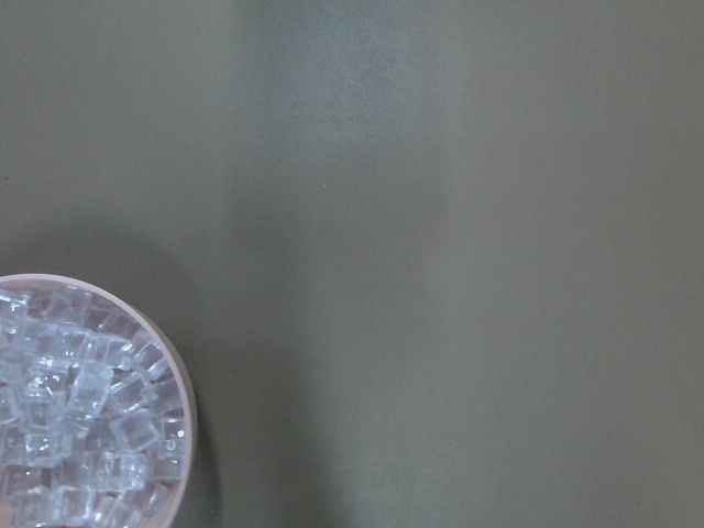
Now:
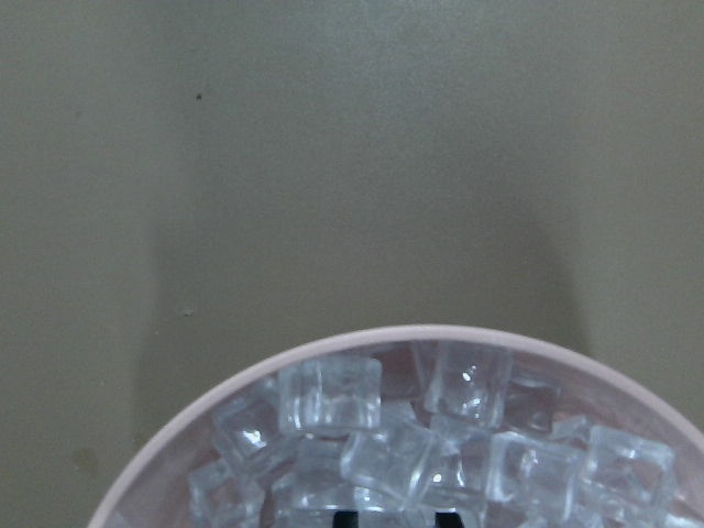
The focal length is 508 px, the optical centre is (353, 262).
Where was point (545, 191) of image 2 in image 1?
[190, 229]
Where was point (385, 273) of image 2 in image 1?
[101, 273]
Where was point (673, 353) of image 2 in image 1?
[260, 319]
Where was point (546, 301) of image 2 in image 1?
[189, 289]
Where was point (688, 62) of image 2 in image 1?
[267, 162]
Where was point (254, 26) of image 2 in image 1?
[38, 141]
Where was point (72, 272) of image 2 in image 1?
out of view
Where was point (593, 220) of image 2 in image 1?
[216, 245]
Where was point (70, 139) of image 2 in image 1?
out of view
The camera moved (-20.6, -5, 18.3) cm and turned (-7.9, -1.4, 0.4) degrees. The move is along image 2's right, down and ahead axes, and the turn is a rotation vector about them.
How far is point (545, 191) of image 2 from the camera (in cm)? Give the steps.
In image 1: (190, 229)
Lens distortion: small
Corrected for the turn = (190, 229) rotated by (7.9, 1.4, -0.4) degrees = (200, 159)
Disparity in x = 200 − 545 = -345 px
Pixels from centre = 200 − 353 = -153 px
Depth = (focal length × move right − pixels from centre × move ahead) / disparity = (508 × (-20.6) − (-153) × 18.3) / (-345) = (-10464.8 − (-2799.9)) / (-345) = -7664.9 / (-345) = 22.2 cm
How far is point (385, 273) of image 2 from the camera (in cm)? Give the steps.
In image 1: (101, 273)
Lens distortion: small
Corrected for the turn = (101, 273) rotated by (7.9, 1.4, -0.4) degrees = (115, 205)
Disparity in x = 115 − 385 = -270 px
Pixels from centre = 115 − 353 = -238 px
Depth = (focal length × move right − pixels from centre × move ahead) / disparity = (508 × (-20.6) − (-238) × 18.3) / (-270) = (-10464.8 − (-4355.4)) / (-270) = -6109.4 / (-270) = 22.6 cm
